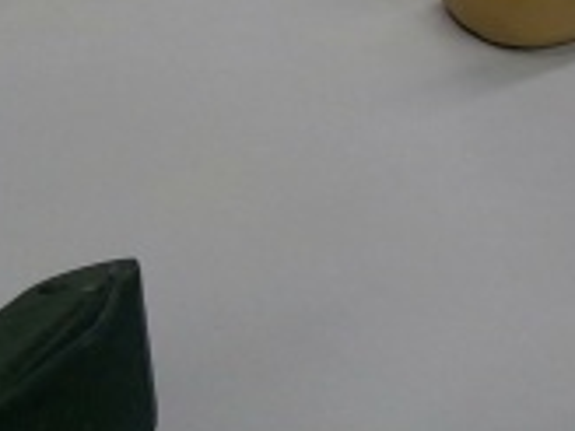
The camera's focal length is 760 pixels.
Q1. Report the point-to-point distance between the point at (408,162) and the point at (68,334).
a: 88 mm
b: 192 mm
A1. b: 192 mm

Q2. Report the depth value at the point at (433,78).
a: 300 mm
b: 154 mm
A2. a: 300 mm

Q3. Depth estimate for the point at (8,425), please.
a: 255 mm
b: 130 mm
c: 67 mm
A3. c: 67 mm

Q4. how far apart the point at (433,78) and the point at (8,425)
a: 1246 mm
b: 434 mm
c: 736 mm
d: 257 mm
A4. d: 257 mm

Q5. Estimate the distance from the camera to the point at (485,110).
a: 423 mm
b: 281 mm
A5. b: 281 mm

Q6. distance from camera to the point at (408,162)?
a: 256 mm
b: 79 mm
c: 44 mm
d: 142 mm
A6. a: 256 mm

